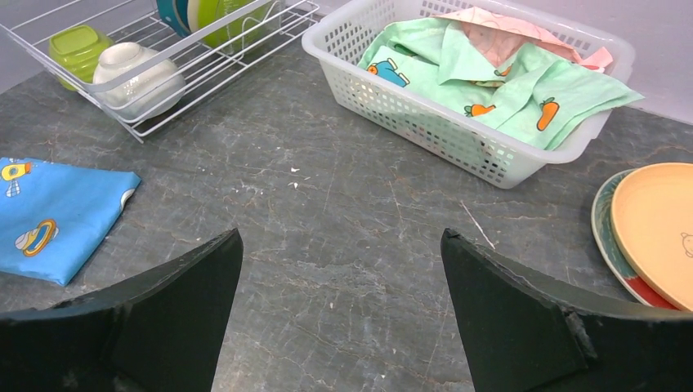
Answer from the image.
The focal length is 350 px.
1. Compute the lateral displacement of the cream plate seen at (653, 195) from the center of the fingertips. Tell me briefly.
Looks like 35.0 centimetres right.
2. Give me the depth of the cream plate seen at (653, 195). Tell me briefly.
Somewhere near 39.6 centimetres.
